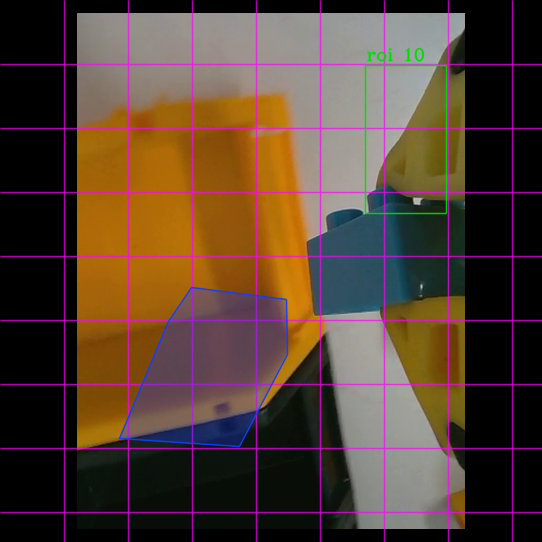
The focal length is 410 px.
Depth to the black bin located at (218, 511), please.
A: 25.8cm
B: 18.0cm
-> A: 25.8cm
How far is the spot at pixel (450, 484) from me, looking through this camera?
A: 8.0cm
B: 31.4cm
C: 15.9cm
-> B: 31.4cm
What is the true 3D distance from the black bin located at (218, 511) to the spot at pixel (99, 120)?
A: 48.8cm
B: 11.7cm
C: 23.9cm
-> C: 23.9cm
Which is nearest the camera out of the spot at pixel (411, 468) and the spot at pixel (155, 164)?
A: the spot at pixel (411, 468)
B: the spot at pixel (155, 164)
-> B: the spot at pixel (155, 164)
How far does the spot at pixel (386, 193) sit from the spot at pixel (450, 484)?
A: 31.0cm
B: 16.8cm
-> A: 31.0cm
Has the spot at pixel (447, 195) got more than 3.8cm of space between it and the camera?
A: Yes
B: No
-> A: Yes
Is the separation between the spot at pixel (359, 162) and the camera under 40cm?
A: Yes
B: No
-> A: Yes
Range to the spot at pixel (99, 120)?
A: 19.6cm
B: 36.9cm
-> A: 19.6cm
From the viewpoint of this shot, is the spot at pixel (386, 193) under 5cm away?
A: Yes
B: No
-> B: No
